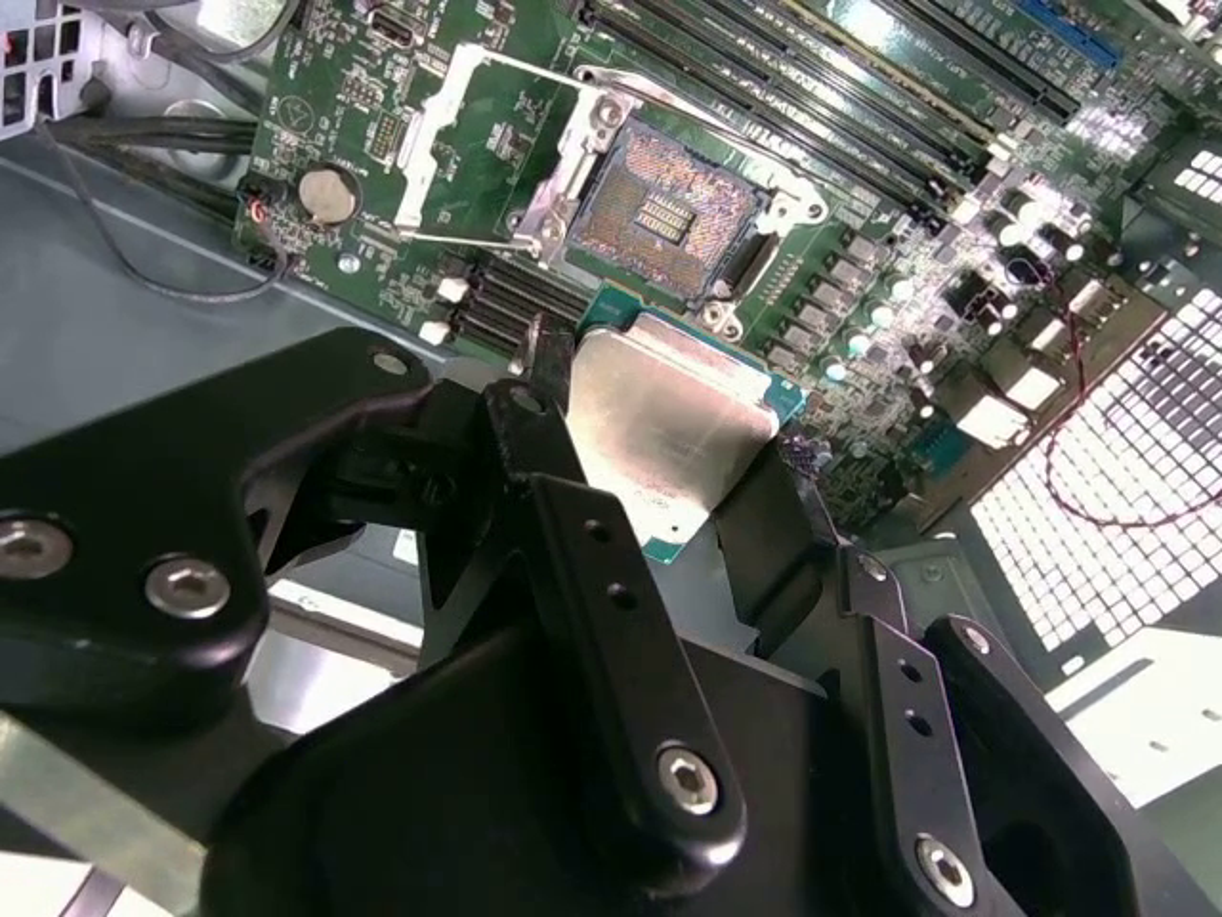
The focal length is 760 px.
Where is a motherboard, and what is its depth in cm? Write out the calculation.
Location: (867, 191)
Endpoints: (296, 265), (1108, 265)
Size in pixels = 1108 − 296 = 812 px
Real size ≈ 31.0 cm
Distance from the camera = focal length × real size ÷ size in pixels = 760 × 31.0 ÷ 812 = 29.0 cm
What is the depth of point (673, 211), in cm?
27.6
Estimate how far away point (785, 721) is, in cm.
8.8
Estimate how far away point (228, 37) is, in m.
0.262
